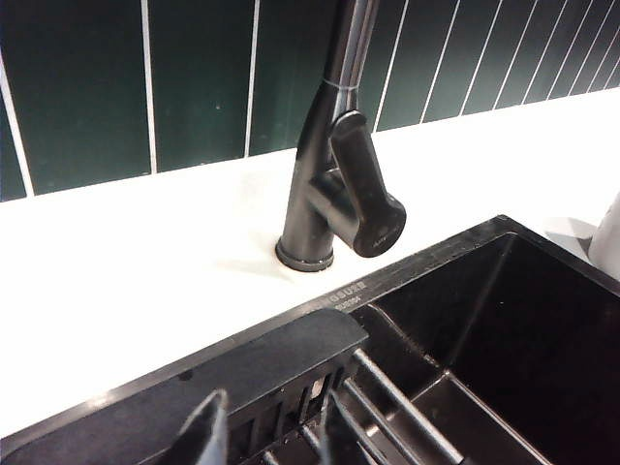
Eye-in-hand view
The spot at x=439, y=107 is 7.1cm above the counter.
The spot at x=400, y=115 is 7.0cm above the counter.
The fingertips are 13.9cm off the counter.
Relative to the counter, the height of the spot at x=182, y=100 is 10.9cm.
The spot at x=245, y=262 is 0.0cm above the counter.
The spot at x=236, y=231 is 0.0cm above the counter.
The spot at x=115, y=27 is 15.4cm above the counter.
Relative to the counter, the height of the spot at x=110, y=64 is 13.4cm.
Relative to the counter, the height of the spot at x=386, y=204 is 9.5cm.
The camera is 22.6cm above the counter.
